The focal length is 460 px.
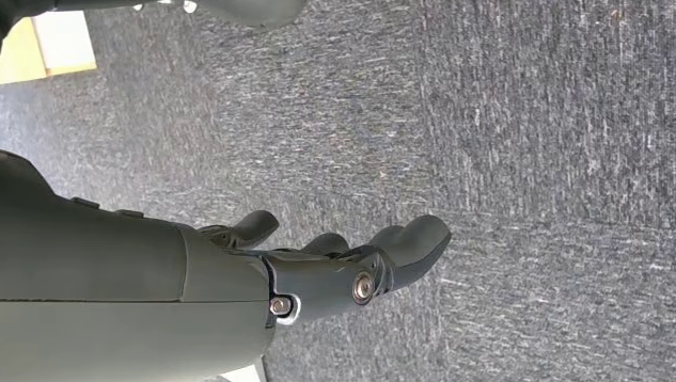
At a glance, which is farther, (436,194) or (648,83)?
(436,194)

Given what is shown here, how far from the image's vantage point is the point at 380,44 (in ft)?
2.193

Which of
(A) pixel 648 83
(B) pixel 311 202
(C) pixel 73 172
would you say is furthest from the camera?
(C) pixel 73 172

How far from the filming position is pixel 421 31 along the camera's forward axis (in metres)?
0.622

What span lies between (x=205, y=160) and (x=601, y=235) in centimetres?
80.5

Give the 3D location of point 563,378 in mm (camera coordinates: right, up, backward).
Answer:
(315, -262, -662)

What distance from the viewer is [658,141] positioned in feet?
1.633

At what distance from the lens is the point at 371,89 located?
0.705 metres

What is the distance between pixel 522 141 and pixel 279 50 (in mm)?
439

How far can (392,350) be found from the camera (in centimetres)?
86.3

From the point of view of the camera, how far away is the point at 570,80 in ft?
1.736

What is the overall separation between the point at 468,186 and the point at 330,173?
25.5cm

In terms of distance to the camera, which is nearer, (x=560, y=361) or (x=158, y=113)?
(x=560, y=361)

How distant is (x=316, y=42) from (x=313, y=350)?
0.662 m

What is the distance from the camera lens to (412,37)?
63.3 cm

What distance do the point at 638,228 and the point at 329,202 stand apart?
47.2 cm

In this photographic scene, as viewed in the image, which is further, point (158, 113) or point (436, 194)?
point (158, 113)

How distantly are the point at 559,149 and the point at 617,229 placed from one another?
114 millimetres

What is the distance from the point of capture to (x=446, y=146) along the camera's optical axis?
2.153 ft

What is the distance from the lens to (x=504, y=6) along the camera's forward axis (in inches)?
21.48

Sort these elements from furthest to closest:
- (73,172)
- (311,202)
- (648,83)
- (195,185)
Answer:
(73,172) → (195,185) → (311,202) → (648,83)

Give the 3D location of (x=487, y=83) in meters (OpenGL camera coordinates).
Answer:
(0.190, 0.137, -0.590)

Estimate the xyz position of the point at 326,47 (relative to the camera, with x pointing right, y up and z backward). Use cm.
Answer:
(-1.9, 23.1, -73.2)
